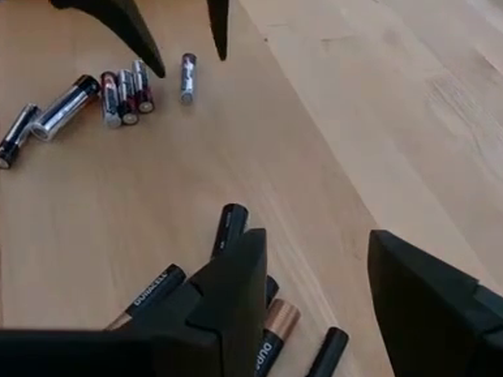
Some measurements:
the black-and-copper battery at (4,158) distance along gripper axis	5 inches.
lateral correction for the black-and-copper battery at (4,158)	Left.
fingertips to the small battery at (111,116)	7 inches.
